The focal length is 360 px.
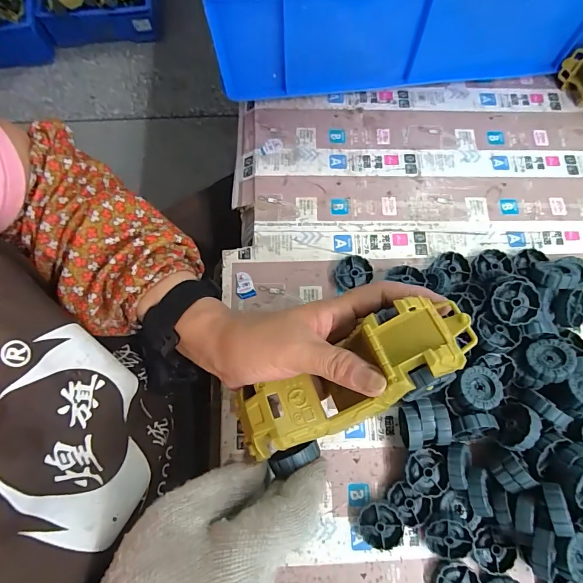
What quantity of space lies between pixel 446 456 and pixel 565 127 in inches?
16.78

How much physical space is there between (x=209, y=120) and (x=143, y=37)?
1.570 feet

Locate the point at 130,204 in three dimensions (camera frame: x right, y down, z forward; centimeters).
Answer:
(-13.1, -6.9, 30.9)

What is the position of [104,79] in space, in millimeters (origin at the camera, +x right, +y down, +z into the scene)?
(-714, -802, 1497)

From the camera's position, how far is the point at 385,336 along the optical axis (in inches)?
9.19

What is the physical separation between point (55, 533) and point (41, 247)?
0.202m

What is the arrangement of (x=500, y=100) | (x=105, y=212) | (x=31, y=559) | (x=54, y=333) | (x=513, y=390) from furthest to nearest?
(x=500, y=100) > (x=513, y=390) > (x=105, y=212) > (x=54, y=333) > (x=31, y=559)

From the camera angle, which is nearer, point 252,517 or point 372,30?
point 252,517

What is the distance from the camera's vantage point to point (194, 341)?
0.264m

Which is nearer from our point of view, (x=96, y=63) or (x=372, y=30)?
(x=372, y=30)

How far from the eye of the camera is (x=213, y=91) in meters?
1.447

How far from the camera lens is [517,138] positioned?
0.438m

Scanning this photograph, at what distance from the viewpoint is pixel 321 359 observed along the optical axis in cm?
22.6

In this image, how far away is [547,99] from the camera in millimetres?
464

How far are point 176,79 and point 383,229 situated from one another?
1.436 meters

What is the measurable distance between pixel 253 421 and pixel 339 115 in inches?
15.02

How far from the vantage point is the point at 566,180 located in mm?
416

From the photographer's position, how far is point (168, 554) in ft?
0.628

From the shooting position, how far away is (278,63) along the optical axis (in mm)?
429

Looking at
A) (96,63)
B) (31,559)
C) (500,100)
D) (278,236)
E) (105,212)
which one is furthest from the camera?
(96,63)

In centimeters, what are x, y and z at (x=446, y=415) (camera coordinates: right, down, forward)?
(13.6, 11.0, 29.9)

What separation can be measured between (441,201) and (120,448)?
0.402 metres

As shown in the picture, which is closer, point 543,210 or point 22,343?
point 22,343
